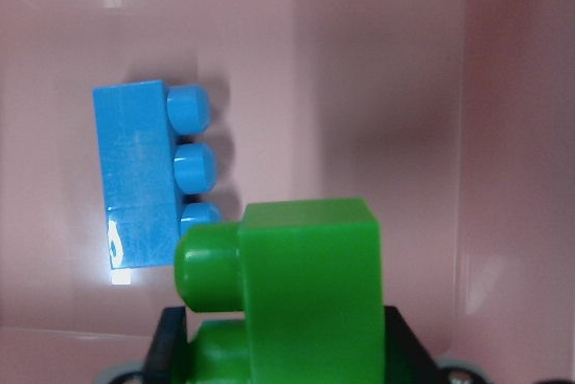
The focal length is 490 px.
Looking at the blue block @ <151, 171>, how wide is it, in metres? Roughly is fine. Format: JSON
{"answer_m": 0.06}
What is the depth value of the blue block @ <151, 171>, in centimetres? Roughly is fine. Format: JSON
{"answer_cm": 25}
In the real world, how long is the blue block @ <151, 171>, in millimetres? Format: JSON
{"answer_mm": 94}
